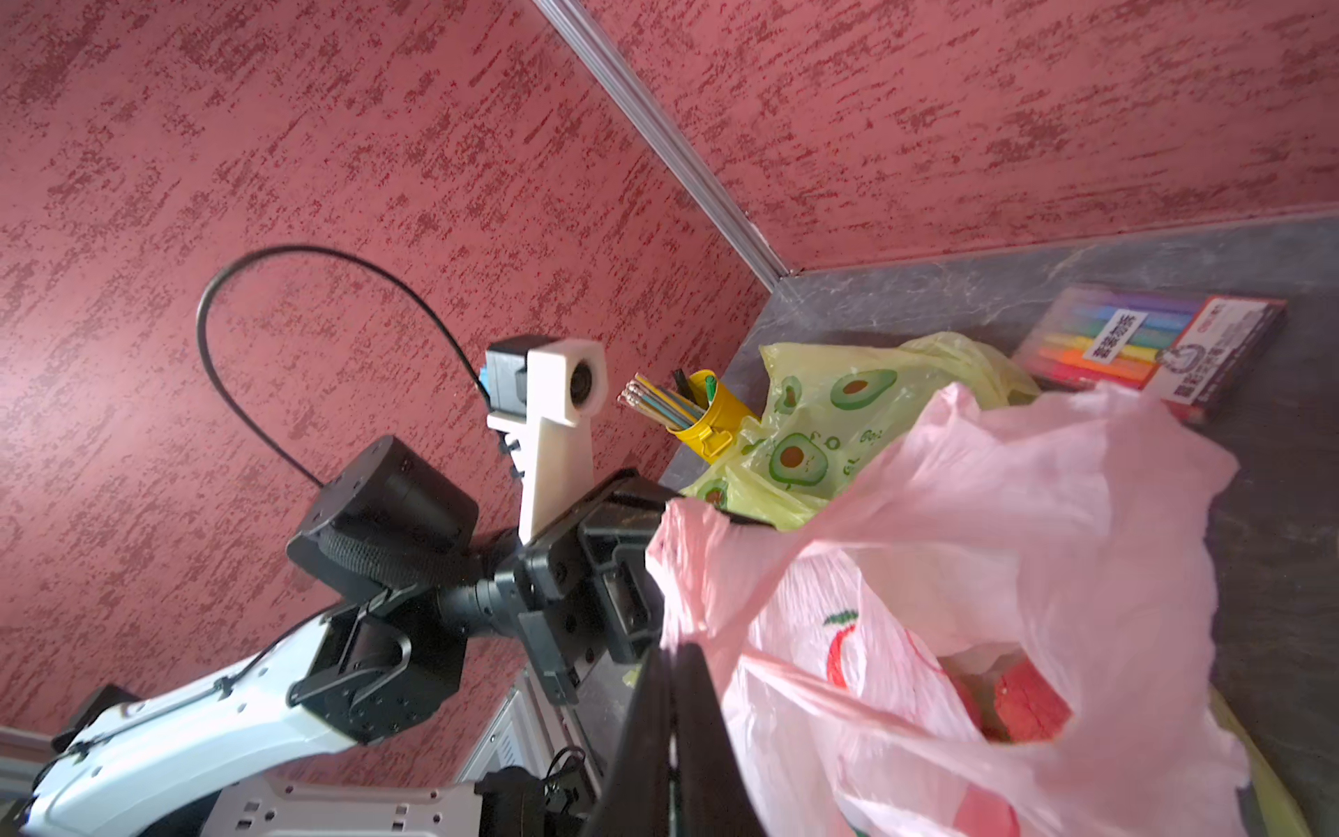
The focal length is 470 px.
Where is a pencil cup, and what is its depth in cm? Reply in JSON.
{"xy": [708, 437], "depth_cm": 58.5}
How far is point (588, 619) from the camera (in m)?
0.208
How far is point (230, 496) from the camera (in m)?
0.556
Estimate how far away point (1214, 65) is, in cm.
33.0
